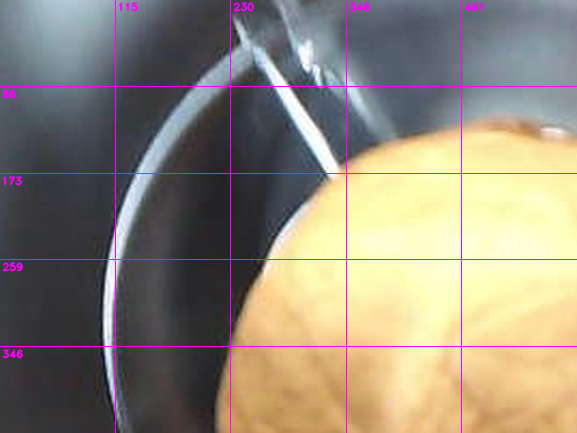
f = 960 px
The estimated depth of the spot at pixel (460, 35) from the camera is 5.6 inches.
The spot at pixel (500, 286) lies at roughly 2.9 inches from the camera.
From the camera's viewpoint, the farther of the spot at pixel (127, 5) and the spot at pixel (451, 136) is the spot at pixel (127, 5).
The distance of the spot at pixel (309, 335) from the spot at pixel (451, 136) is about 0.9 inches.
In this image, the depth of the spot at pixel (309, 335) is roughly 3.0 inches.
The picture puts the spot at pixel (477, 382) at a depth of 2.9 inches.
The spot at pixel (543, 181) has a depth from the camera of 3.1 inches.
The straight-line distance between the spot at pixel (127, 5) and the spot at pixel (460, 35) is 1.9 inches.
